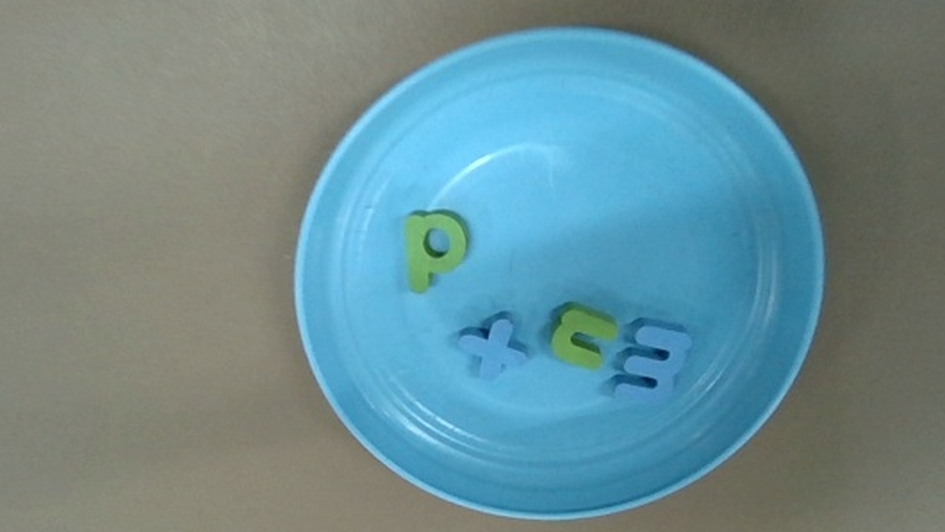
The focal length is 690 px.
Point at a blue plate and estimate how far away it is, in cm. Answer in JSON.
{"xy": [425, 102], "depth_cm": 24.9}
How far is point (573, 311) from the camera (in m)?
0.279
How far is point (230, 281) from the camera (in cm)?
29.6
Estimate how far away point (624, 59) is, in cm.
23.4
